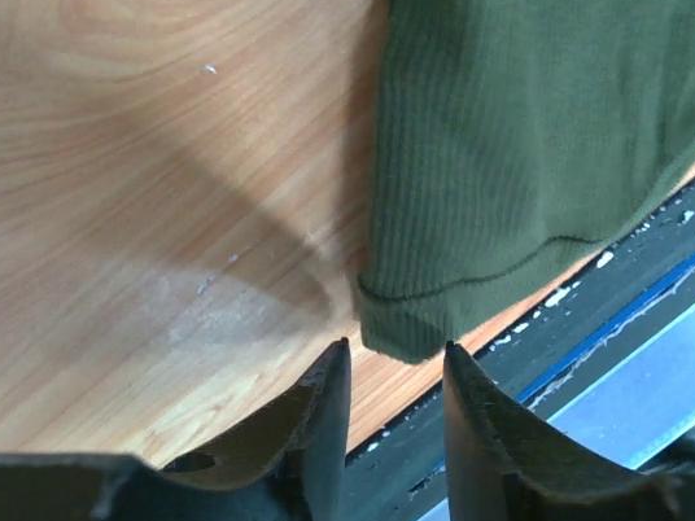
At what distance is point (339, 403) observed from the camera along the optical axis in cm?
10.1

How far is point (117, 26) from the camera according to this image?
0.275 feet

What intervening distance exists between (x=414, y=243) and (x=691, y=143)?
84 mm

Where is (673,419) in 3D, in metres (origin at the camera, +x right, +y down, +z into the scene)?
(0.325, 0.158, 0.522)

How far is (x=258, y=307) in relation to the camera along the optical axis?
139 mm

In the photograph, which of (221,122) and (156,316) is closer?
(221,122)

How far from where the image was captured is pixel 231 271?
0.126 metres

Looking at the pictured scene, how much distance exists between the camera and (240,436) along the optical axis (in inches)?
3.36

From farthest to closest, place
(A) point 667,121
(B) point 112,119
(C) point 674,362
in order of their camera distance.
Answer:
1. (C) point 674,362
2. (A) point 667,121
3. (B) point 112,119

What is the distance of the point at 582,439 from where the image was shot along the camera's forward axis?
1.267 feet

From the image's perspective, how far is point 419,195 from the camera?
115 mm

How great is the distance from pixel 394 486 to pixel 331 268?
16.9 cm

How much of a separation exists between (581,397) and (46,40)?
0.306 meters

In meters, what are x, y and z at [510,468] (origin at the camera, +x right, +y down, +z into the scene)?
(0.020, 0.026, 0.068)

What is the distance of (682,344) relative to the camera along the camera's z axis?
1.102 ft

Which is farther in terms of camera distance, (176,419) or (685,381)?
(685,381)

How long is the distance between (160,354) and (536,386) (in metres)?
0.191

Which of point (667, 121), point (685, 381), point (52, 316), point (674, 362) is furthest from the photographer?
point (685, 381)

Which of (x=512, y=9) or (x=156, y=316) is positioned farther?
(x=156, y=316)

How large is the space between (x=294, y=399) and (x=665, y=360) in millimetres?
328

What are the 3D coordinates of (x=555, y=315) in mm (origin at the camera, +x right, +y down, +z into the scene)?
(86, 23, 223)

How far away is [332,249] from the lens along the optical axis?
13.6 cm

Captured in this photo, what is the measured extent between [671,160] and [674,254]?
11.5 centimetres
